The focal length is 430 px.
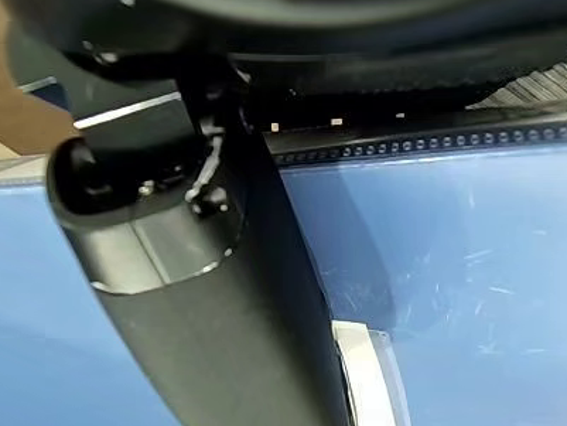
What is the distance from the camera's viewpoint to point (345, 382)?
0.09 m

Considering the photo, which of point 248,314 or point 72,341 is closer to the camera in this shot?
point 248,314

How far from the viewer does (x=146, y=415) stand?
13.2 cm

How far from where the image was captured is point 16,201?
93 mm

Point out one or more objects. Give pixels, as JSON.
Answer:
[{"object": "blue cover", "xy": [530, 296]}]

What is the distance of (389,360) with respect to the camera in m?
0.11

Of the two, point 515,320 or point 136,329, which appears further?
point 515,320

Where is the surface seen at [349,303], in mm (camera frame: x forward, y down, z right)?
(100, 22, 16)

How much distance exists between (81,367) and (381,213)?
92 millimetres

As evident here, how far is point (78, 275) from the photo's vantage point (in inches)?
4.00

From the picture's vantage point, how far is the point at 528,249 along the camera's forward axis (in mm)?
87

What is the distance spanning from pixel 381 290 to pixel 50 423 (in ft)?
0.37

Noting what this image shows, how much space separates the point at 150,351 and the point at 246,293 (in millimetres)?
18

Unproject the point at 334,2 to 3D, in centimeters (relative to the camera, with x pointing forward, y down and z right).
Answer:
(4.6, -2.2, 0.5)

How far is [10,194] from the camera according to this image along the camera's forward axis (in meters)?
0.09

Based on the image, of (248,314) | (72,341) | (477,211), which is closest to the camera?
(248,314)

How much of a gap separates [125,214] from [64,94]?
20 millimetres

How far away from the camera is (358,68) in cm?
5.4
